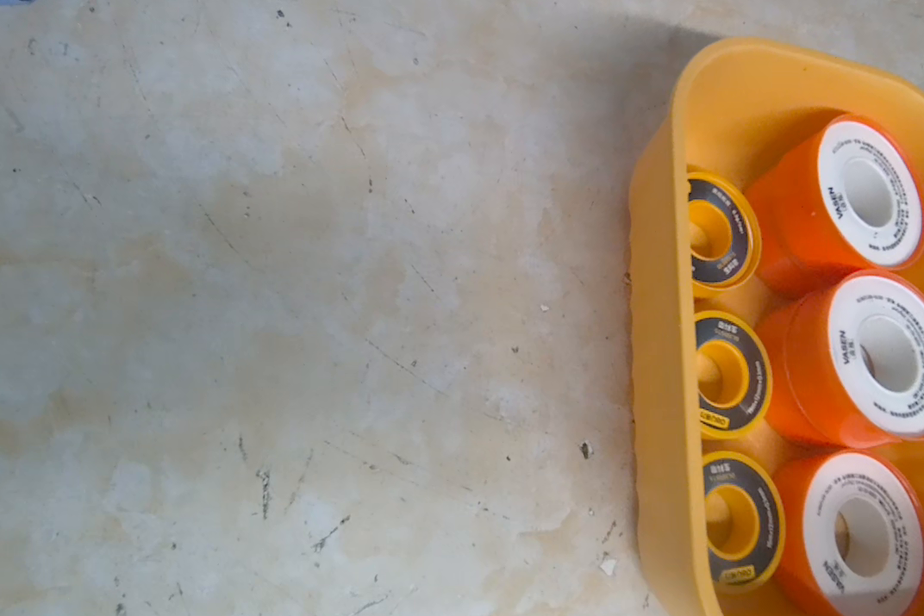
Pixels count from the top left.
Quick check: the white-and-orange spool at (836, 203) wider than 1in?
[A] Yes
[B] No

A

depth of the white-and-orange spool at (836, 203)
[A] 19in
[B] 10in
[C] 6in

B

